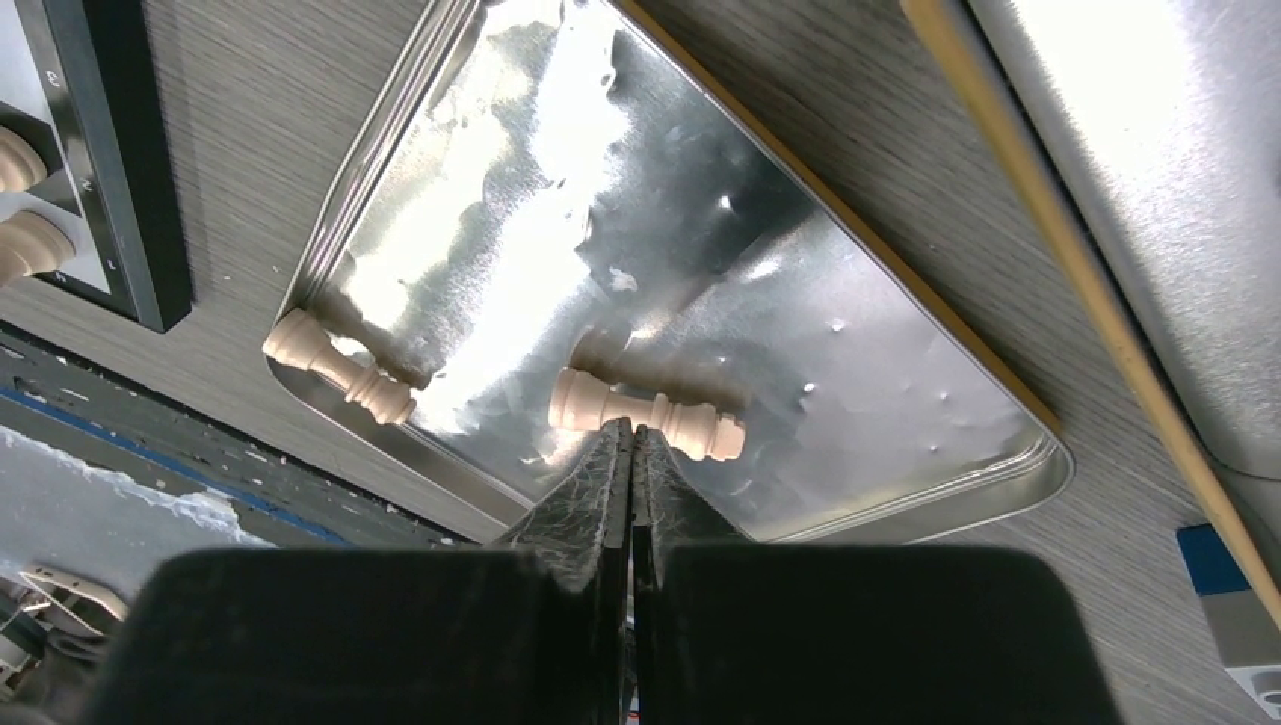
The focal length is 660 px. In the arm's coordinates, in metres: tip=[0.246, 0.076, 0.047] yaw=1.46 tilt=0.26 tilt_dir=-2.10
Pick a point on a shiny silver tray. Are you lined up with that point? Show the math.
Shiny silver tray: at (576, 222)
Where the gripper would land: (666, 331)
Error right in the image: about -0.023 m
Error up in the image: about 0.032 m
Image right, in the arm's axes = (cos(yaw), sin(yaw)) = (cos(1.46), sin(1.46)) = (0.111, 0.994)
Image up, in the arm's axes = (-sin(yaw), cos(yaw)) = (-0.994, 0.111)
Move = error right * image right + error up * image up = -0.023 * (0.111, 0.994) + 0.032 * (-0.994, 0.111) = (-0.034, -0.019) m
Target = tip + move = (0.246, 0.076) + (-0.034, -0.019) = (0.212, 0.057) m
Distance to move = sqrt((-0.034)^2 + (-0.019)^2) = 0.039 m
Lined up (within 0.02 m)? 0.039 >= 0.02, so no
